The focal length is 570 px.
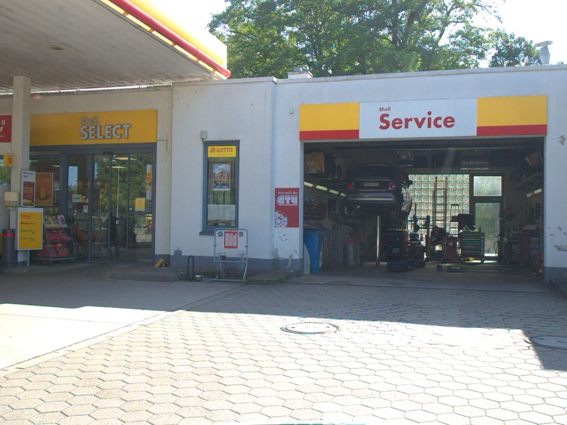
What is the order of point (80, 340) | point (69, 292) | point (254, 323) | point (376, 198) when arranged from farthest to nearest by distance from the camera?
point (376, 198), point (69, 292), point (254, 323), point (80, 340)

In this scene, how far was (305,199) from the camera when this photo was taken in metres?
14.2

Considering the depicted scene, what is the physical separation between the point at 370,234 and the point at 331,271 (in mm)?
7122

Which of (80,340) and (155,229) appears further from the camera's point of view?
(155,229)

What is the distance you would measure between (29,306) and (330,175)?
875 centimetres

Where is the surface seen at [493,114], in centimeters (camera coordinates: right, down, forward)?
(460, -204, 1242)

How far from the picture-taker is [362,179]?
15760mm

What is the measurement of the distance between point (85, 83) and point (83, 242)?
407 cm

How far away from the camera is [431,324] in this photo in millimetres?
7678

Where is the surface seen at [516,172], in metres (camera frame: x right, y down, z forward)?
(7.49, -1.24, 18.27)

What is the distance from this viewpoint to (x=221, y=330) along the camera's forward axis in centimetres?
730

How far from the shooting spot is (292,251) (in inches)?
538

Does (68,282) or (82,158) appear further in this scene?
(82,158)

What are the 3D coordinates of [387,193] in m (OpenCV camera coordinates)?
(2.82, -0.50, 15.41)

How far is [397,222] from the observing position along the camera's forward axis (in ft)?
67.6

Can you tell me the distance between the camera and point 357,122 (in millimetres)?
13237

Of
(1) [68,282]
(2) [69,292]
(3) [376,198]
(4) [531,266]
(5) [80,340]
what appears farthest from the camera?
(4) [531,266]

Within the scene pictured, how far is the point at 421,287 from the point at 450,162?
10.1 metres

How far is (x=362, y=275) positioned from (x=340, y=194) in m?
6.24

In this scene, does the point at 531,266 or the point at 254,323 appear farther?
the point at 531,266

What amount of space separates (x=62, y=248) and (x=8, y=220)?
1.48m

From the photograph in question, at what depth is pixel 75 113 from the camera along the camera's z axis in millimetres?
15360

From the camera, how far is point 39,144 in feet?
51.3
